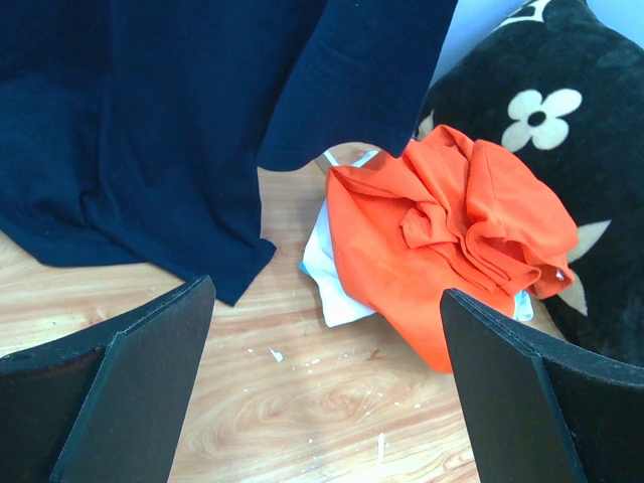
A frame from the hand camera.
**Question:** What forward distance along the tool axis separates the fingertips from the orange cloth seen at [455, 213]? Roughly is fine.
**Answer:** 0.22 m

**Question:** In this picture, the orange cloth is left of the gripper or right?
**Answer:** right

